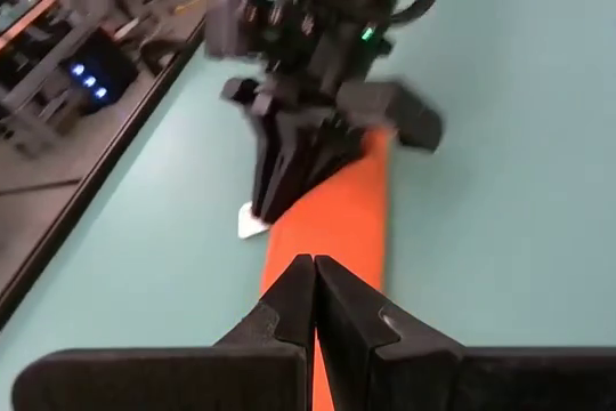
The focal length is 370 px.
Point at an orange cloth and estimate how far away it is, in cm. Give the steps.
Location: (332, 226)
Edge pixels: (291, 208), (387, 216)
Span in the image = √((387 - 291)² + (216 - 208)²) = 96 px
Actual span ≈ 6.3 cm
Distance from the camera = focal length · actual span / span in the image = 370 · 6.3 / 96 = 24.3 cm
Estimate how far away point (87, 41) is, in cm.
296.6
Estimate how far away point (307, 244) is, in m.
0.234
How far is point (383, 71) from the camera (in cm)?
33.9
